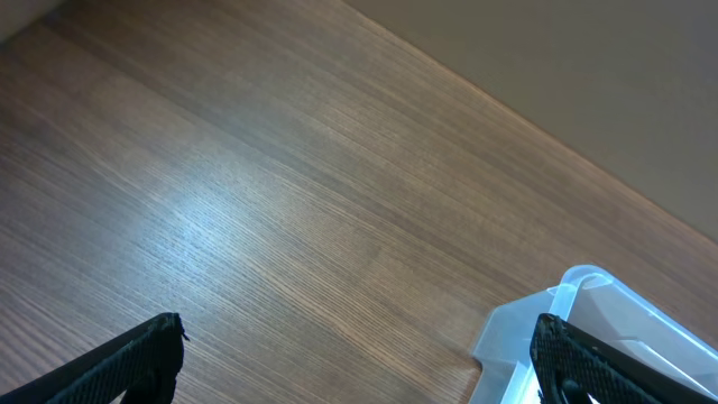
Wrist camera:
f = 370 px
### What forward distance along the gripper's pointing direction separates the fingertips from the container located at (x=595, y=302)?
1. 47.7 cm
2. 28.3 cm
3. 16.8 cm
3.

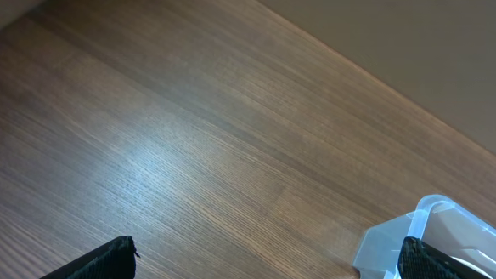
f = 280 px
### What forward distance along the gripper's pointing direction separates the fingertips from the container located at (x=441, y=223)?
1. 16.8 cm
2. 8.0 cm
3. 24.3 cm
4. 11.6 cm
1.

